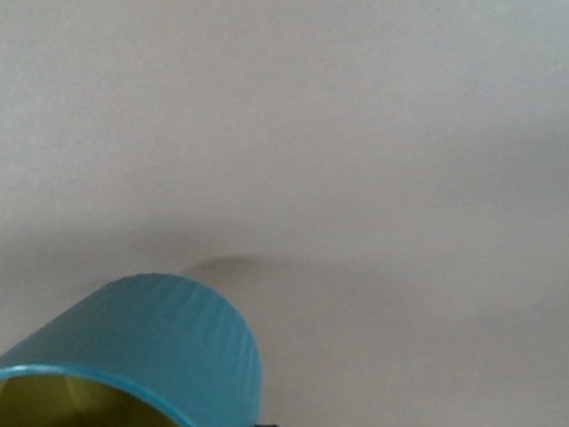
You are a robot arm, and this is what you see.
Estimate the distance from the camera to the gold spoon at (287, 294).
I can't see the gold spoon here.
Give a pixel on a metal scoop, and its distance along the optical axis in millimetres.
I can't spot any metal scoop.
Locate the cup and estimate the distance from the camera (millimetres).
(127, 378), 121 mm
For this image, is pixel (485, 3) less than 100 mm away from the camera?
No
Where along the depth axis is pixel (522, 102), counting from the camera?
233 mm
